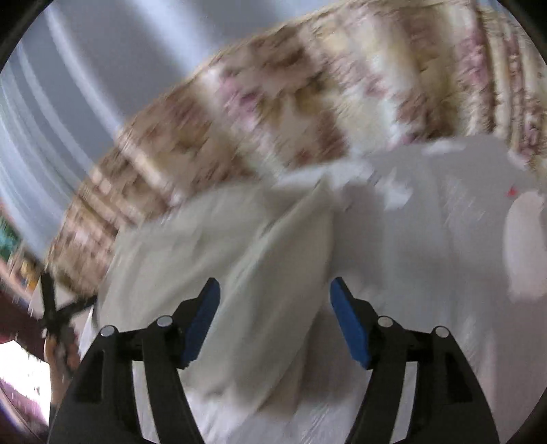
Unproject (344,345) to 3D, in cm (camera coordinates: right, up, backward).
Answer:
(6.1, -10.4, -15.3)

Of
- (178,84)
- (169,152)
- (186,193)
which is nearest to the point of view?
(178,84)

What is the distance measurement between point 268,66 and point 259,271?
31.6 cm

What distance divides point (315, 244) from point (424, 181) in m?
0.168

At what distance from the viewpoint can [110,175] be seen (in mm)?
459

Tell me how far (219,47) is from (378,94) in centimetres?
26.2

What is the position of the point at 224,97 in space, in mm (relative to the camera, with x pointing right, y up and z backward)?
(-86, 221, -310)

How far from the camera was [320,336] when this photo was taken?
16.8 centimetres

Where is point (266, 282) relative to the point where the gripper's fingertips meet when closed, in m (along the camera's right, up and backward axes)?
(-0.008, -0.016, -0.057)

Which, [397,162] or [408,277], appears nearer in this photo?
[408,277]

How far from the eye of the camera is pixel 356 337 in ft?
0.243

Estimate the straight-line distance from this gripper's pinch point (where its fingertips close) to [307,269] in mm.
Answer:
73

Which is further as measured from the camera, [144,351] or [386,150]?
[386,150]

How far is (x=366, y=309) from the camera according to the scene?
84mm

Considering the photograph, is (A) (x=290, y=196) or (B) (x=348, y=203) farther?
(A) (x=290, y=196)

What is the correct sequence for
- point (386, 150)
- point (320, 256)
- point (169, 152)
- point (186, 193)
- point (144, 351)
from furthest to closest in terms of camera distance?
point (186, 193) → point (169, 152) → point (386, 150) → point (320, 256) → point (144, 351)

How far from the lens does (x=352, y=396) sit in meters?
0.118

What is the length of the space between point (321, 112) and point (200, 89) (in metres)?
0.246

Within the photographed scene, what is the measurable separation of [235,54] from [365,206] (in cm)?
29.9

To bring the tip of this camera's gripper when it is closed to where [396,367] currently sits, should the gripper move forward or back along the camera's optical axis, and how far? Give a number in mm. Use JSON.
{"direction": "back", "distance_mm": 80}

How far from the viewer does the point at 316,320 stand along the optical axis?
181 millimetres

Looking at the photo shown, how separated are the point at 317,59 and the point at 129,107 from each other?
1.235 ft

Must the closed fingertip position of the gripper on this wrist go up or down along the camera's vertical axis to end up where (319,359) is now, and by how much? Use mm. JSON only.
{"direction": "down", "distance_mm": 82}

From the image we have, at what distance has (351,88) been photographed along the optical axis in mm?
287

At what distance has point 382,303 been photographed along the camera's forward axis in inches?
6.30

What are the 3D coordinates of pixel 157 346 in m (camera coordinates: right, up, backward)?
(-0.042, -0.044, -0.058)

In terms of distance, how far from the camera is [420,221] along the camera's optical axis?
188 millimetres
